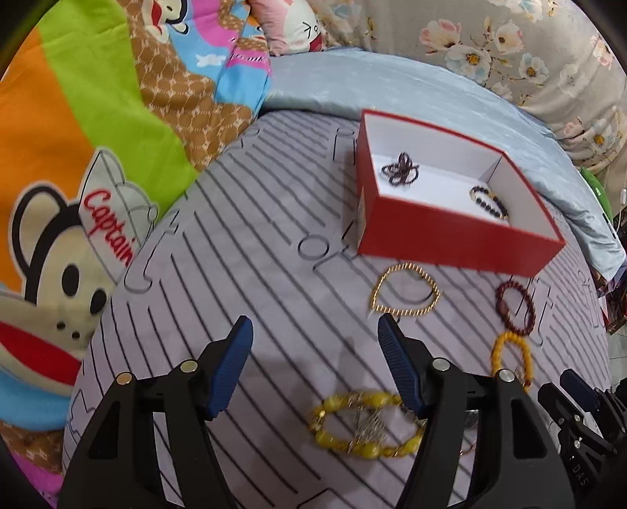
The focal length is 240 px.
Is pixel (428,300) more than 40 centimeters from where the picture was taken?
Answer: No
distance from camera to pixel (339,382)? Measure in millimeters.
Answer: 142 millimeters
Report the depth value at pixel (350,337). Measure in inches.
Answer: 6.3 inches
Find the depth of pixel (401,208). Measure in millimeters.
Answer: 151 millimeters
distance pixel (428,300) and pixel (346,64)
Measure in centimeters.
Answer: 73.6 centimeters
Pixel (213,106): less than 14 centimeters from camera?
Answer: No
